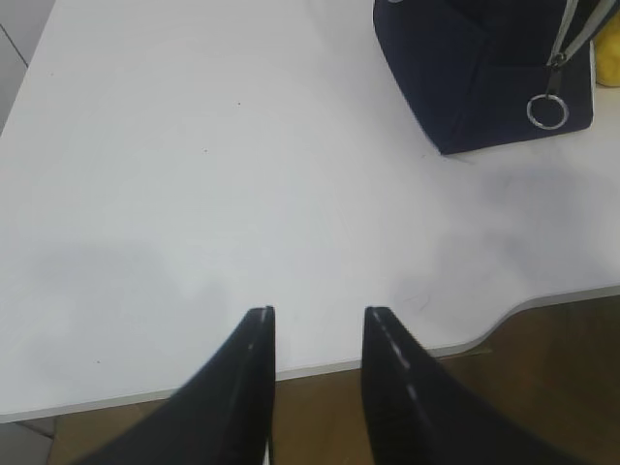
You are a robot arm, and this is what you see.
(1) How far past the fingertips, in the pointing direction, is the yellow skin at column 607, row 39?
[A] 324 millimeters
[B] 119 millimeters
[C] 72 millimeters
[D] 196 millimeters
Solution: [A] 324 millimeters
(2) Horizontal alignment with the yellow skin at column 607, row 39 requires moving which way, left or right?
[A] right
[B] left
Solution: [A] right
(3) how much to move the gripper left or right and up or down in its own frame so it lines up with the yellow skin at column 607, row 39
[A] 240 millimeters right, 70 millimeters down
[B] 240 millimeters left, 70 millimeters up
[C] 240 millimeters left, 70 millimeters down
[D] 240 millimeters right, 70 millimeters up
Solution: [D] 240 millimeters right, 70 millimeters up
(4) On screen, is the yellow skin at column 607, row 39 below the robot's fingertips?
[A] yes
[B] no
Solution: [B] no
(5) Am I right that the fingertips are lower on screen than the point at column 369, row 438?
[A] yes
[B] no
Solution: [B] no
